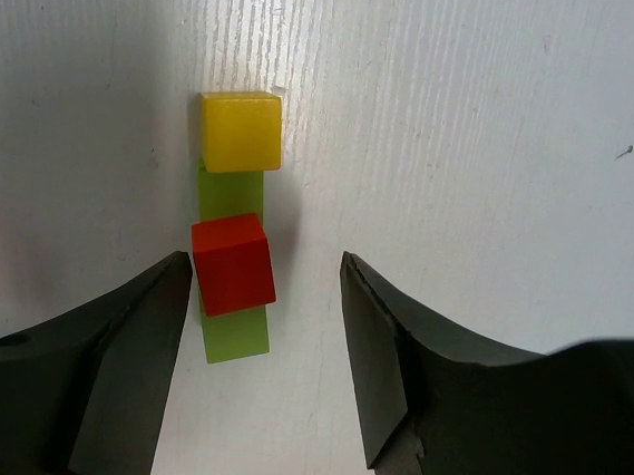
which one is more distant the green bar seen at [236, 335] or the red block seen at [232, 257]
green bar

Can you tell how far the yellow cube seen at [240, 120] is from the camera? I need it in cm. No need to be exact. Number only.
14

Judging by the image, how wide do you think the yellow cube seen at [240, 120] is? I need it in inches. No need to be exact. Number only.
1

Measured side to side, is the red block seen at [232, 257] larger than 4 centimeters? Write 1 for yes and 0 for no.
0

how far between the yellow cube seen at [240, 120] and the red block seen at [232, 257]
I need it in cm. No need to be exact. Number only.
4

